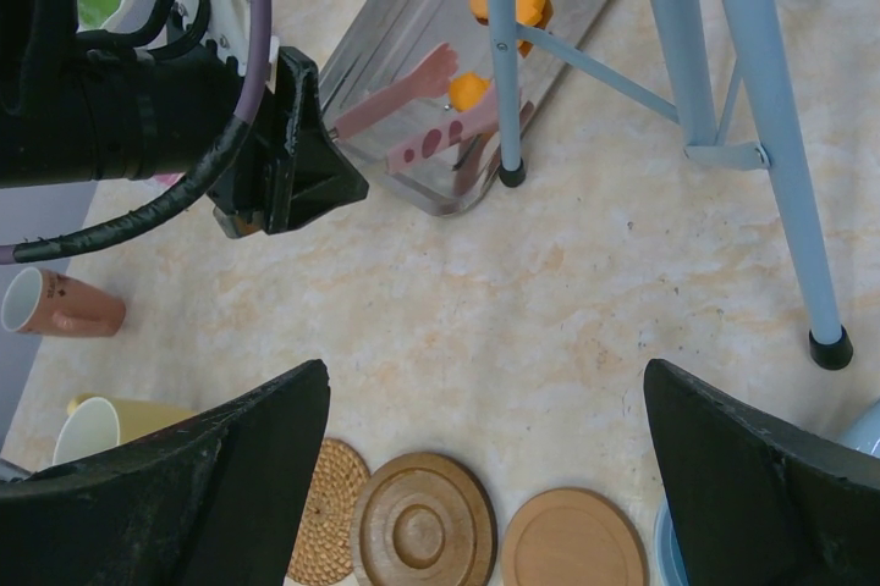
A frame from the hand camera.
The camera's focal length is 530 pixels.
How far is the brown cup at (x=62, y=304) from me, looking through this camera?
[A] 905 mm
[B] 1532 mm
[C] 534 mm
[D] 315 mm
C
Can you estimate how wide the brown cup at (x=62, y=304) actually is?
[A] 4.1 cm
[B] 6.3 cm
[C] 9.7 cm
B
